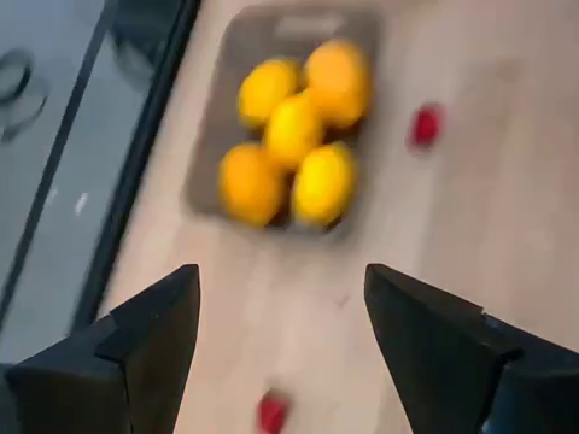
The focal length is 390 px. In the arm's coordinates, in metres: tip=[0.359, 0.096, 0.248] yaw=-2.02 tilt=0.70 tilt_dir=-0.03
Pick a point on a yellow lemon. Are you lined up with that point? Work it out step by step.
Yellow lemon: at (270, 84)
Where the gripper would land, going straight down: (355, 320)
Offset right in the image ≈ -0.055 m
Offset up in the image ≈ 0.207 m
Image right, in the arm's axes = (cos(yaw), sin(yaw)) = (cos(-2.02), sin(-2.02)) = (-0.434, -0.901)
Image up, in the arm's axes = (-sin(yaw), cos(yaw)) = (0.901, -0.434)
Move = offset right × image right + offset up × image up = -0.055 × (-0.434, -0.901) + 0.207 × (0.901, -0.434) = (0.210, -0.040) m
New position = tip + move = (0.359, 0.096) + (0.210, -0.040) = (0.569, 0.056) m
Distance to move = √(0.210² + (-0.040)²) = 0.214 m
Lined up (within 0.02 m)? 0.214 ≥ 0.02, so no
